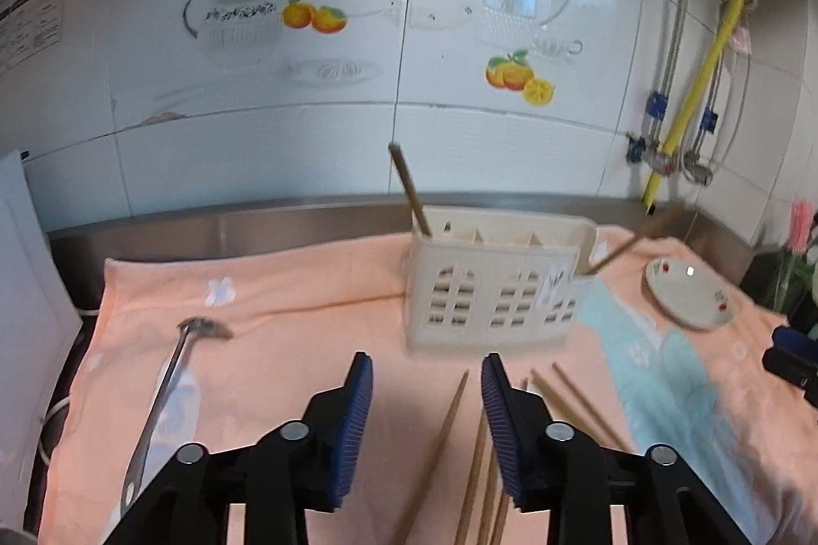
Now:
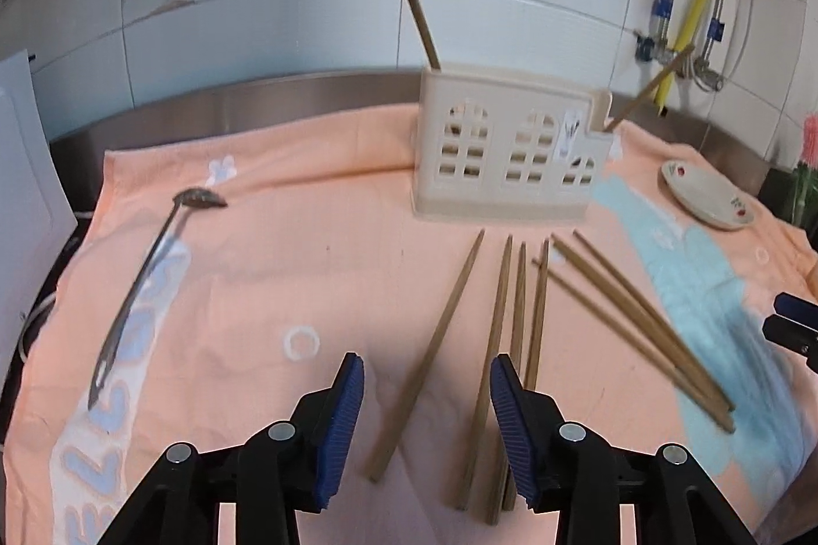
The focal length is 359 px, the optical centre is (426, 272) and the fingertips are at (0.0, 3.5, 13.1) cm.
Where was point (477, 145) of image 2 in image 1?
[464, 300]
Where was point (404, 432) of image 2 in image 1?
out of view
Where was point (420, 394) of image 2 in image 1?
[410, 532]
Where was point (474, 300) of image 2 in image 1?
[458, 441]
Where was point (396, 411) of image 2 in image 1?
out of view
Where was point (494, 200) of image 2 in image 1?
[479, 342]
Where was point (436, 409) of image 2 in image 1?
[423, 544]
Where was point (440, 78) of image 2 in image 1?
[431, 246]
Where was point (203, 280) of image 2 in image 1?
[216, 421]
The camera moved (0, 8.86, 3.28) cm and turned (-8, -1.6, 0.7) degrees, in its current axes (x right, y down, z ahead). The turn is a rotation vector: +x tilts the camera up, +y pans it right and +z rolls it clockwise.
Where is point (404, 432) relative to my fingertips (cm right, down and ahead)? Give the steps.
Match in image 1: out of view, so can't triangulate
Depth: about 19.0 cm
Right of the camera: about -1.3 cm
Down from the camera: about 9.1 cm
Offset = (right, down, depth) - fingertips = (-1.3, 9.1, 19.0) - (0.0, 3.5, 13.1) = (-1.3, 5.6, 5.9) cm
Would closing now pinch that exact spot? no
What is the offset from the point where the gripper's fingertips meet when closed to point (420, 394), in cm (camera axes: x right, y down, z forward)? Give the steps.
Match in image 1: (410, 532)
Lens distortion: too large to triangulate
Depth: about 20.9 cm
Right of the camera: about -0.4 cm
Down from the camera: about 7.4 cm
Offset = (right, down, depth) - fingertips = (-0.4, 7.4, 20.9) - (0.0, 3.5, 13.1) = (-0.4, 3.9, 7.8) cm
Would closing now pinch that exact spot? no
